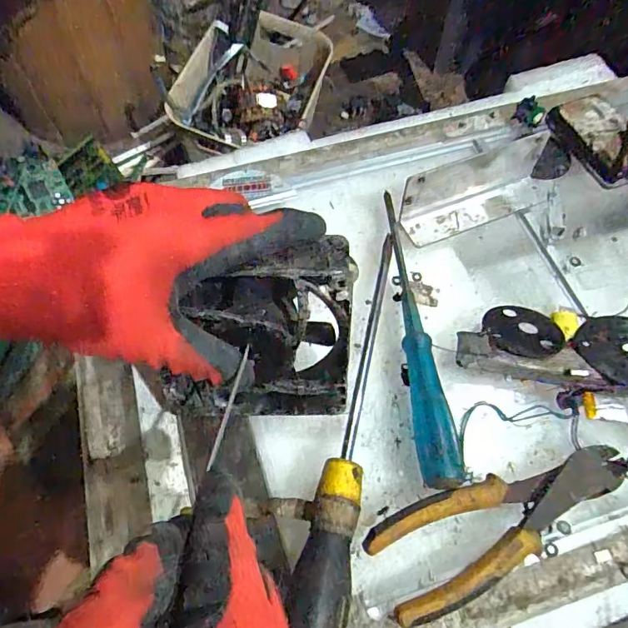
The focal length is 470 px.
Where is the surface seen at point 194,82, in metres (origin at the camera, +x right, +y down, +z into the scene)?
(-0.191, -0.370, 0.753)

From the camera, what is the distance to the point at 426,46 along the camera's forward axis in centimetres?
99.7

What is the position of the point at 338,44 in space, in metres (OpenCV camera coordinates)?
(0.054, -0.589, 1.029)

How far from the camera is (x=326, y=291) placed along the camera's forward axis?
250mm

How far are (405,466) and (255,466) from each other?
0.103 meters

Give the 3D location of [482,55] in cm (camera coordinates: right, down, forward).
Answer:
(34.6, -53.0, 96.4)

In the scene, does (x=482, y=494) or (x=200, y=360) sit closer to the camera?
(x=200, y=360)

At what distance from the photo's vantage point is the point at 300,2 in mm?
1107

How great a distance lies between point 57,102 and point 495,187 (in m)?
0.758

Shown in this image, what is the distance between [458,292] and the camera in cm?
37.9

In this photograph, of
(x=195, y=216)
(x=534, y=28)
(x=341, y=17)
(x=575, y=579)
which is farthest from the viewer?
(x=341, y=17)

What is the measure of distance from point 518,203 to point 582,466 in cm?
22.6

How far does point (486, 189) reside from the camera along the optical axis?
16.52 inches

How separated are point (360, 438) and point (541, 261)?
215 millimetres

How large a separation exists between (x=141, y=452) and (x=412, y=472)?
18.5 centimetres

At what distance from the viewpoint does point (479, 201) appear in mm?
415

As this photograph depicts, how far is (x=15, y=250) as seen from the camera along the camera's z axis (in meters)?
0.207

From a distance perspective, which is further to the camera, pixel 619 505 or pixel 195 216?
pixel 619 505

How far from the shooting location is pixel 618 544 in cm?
29.4

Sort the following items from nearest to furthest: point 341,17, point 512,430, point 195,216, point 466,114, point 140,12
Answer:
1. point 195,216
2. point 512,430
3. point 466,114
4. point 140,12
5. point 341,17

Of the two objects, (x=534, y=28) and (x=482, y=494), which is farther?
(x=534, y=28)

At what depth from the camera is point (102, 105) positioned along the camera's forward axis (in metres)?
0.829

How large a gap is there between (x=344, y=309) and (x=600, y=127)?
343 mm
